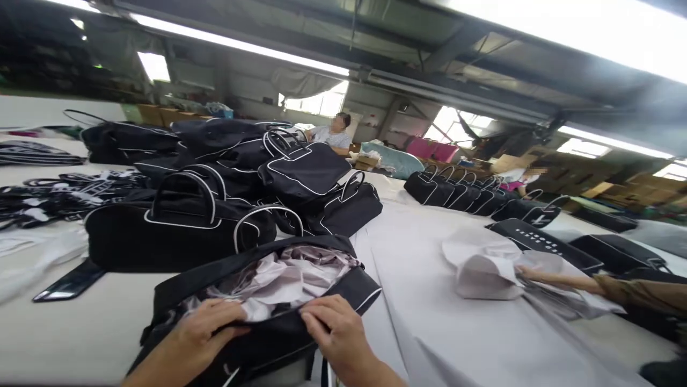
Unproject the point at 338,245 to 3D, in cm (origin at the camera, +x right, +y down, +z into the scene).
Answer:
(-1.6, 18.3, 43.2)

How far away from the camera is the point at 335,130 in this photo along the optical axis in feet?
5.55

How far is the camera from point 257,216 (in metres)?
0.70

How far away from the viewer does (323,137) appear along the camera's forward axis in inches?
63.97

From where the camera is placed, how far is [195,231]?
1.912 feet

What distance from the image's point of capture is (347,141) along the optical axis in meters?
1.78

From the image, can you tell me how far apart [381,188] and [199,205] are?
4.833 feet

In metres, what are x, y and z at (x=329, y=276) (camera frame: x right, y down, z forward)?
(-0.034, 0.253, 0.378)

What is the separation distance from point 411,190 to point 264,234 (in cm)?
141.5

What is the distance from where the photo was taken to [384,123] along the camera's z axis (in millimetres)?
7493

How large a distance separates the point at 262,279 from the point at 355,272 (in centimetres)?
20.4

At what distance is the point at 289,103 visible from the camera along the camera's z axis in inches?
253.88

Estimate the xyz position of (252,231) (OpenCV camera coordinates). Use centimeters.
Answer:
(-28.7, 16.0, 52.0)

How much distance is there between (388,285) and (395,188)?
4.179 ft

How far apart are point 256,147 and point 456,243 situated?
1.20m

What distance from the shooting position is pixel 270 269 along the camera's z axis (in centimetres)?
34.1

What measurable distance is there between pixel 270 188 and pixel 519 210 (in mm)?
2007

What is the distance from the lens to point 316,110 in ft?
21.57
